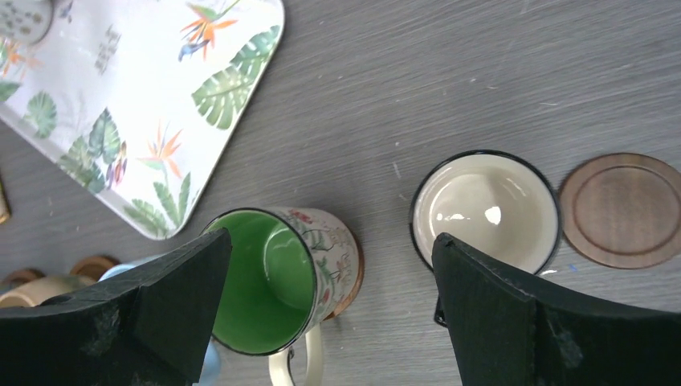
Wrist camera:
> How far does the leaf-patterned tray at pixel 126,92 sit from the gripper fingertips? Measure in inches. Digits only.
16.2
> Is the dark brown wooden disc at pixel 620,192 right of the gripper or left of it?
right
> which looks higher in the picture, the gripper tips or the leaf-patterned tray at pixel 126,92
the leaf-patterned tray at pixel 126,92
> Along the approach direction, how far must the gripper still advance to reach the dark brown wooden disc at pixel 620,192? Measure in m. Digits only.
0.091
